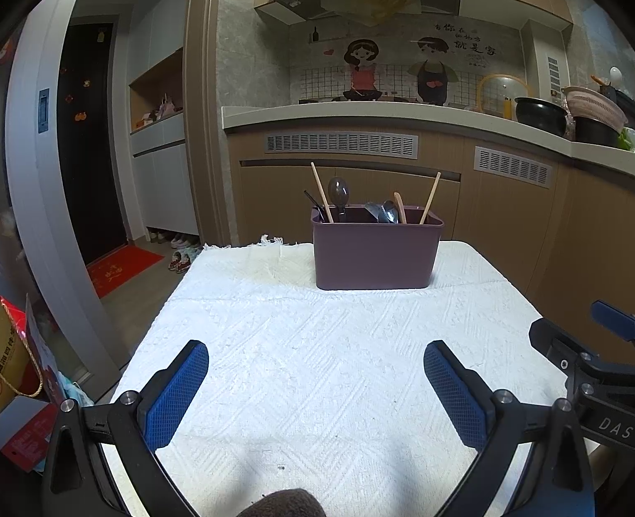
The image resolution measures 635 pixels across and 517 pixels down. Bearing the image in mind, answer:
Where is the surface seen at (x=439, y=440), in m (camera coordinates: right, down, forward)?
(0.108, 0.157, 0.163)

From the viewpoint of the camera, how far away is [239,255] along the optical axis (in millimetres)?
483

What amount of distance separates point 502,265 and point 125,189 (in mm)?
2595

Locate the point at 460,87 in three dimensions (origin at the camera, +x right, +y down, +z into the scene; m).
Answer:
(0.739, -0.895, 0.959)

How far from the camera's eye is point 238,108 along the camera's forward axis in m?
1.01

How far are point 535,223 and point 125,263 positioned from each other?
2431 mm

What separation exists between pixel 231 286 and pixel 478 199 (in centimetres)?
78.5

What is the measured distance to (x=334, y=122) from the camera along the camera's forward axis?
81.2 centimetres

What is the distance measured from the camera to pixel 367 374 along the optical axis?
0.24 meters

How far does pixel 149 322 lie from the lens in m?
1.04

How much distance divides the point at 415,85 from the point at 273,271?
1.28 meters

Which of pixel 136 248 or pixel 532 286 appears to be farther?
pixel 136 248

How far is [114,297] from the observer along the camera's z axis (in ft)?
3.94

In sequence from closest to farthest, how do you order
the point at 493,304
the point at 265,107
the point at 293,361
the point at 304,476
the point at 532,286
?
the point at 304,476
the point at 293,361
the point at 493,304
the point at 532,286
the point at 265,107

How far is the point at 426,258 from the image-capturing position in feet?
1.16

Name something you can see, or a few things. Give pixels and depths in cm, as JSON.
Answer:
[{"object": "dark glossy spoon", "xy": [339, 190], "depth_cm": 39.2}, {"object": "light wooden spoon handle", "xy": [400, 207], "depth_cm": 38.8}, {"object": "counter", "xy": [318, 359], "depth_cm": 26.3}]

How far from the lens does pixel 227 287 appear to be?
1.266 ft

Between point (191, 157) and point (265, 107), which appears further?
point (265, 107)
